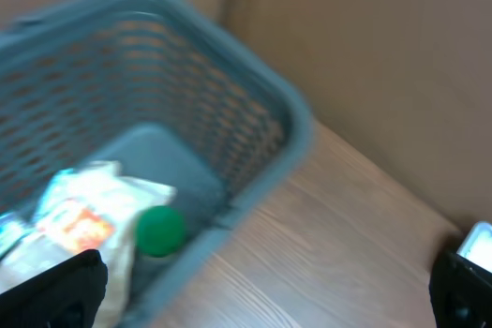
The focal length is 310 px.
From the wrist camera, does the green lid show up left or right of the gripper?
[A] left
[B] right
A

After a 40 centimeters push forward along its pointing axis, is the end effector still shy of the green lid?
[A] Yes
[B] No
B

